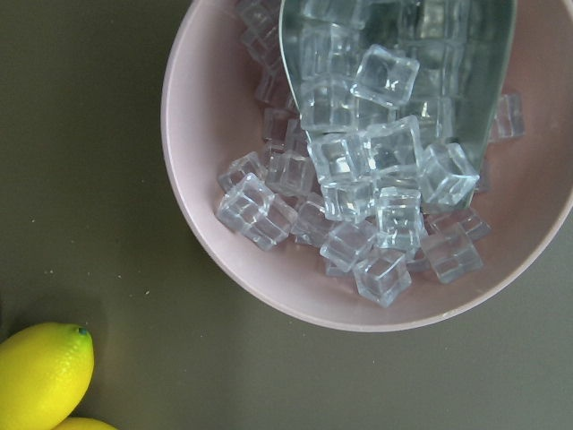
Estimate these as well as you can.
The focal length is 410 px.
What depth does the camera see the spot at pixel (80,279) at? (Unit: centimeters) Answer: 31.2 cm
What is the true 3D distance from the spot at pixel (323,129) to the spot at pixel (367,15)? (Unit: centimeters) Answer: 5.6 cm
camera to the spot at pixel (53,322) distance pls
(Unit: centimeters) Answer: 31.8 cm
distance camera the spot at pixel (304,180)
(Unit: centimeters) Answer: 23.5 cm
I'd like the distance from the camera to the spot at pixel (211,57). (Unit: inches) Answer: 8.5 in
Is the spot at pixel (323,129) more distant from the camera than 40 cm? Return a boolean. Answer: false
